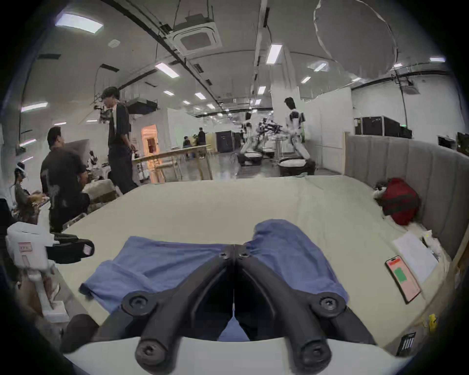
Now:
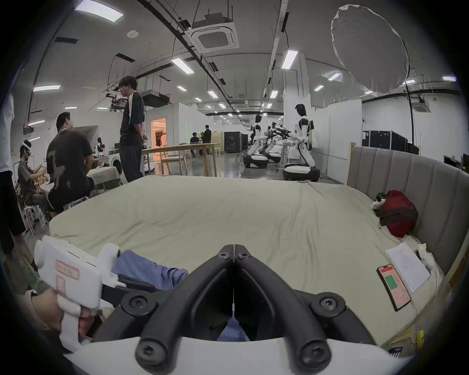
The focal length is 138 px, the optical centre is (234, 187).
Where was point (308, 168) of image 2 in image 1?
[304, 160]
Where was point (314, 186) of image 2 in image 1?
[312, 180]
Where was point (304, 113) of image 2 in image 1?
[293, 106]
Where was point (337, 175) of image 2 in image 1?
[333, 165]
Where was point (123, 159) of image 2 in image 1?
[114, 171]
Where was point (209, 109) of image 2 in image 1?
[198, 111]
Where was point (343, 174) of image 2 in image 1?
[339, 164]
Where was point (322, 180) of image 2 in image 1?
[319, 171]
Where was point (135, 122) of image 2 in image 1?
[122, 133]
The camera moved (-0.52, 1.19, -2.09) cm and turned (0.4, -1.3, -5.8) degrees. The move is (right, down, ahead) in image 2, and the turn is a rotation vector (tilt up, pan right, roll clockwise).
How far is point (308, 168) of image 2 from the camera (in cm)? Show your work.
Match in image 1: (304, 160)
Lens distortion: too large to triangulate
Depth by eye ≈ 228.1 cm
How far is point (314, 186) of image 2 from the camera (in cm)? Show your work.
Match in image 1: (312, 180)
Lens distortion: too large to triangulate
Depth by eye ≈ 93.4 cm
